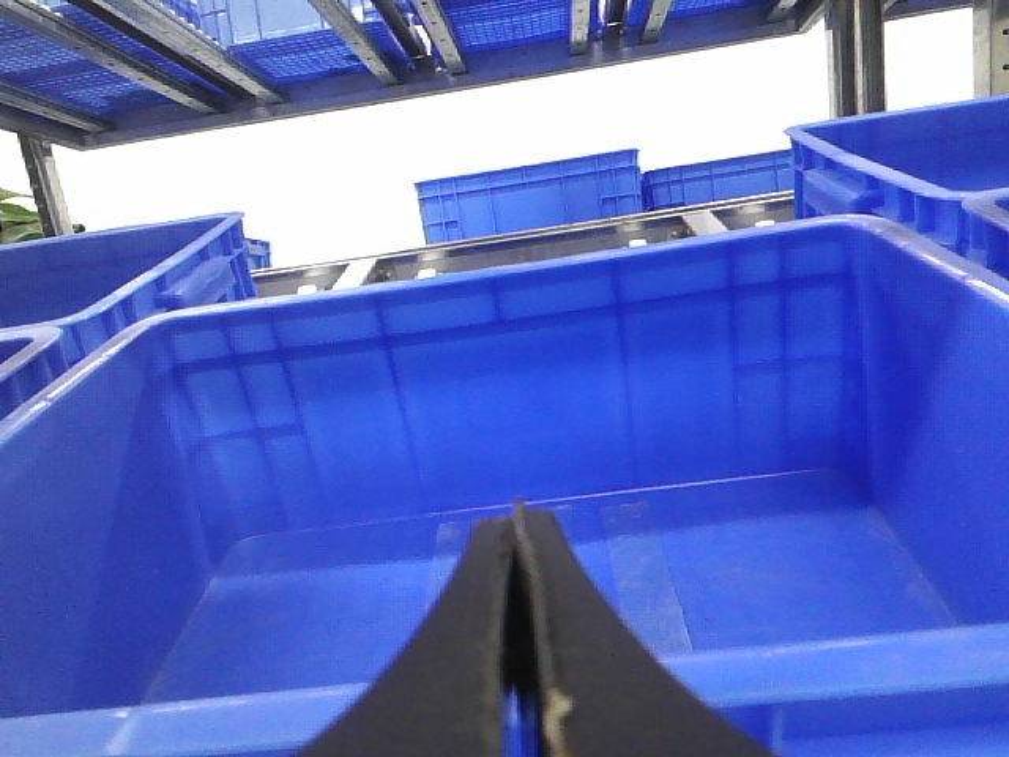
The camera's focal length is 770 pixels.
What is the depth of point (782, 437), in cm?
47.3
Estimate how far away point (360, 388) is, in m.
0.468
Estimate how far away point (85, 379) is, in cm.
38.7
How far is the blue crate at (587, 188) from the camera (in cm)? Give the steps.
Real size ≈ 40.0 cm
Edges: (422, 213), (638, 180)
Size in pixels = √((638 − 422)² + (213 − 180)²) = 219 px
Depth = focal length × real size / size in pixels = 770 × 40.0 / 219 = 140.6 cm
